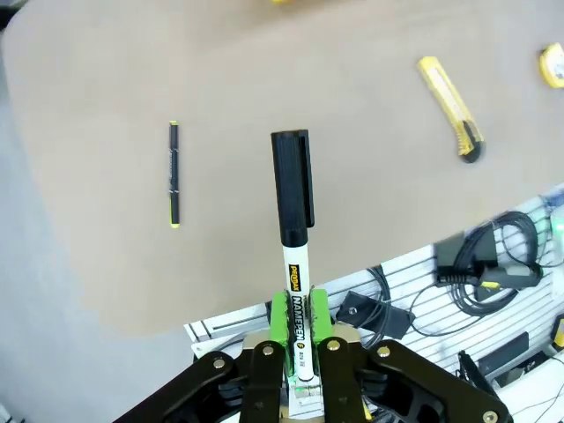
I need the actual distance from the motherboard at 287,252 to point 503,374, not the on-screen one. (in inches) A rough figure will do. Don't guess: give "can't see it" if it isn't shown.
can't see it
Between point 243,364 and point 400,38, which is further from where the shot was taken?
point 400,38
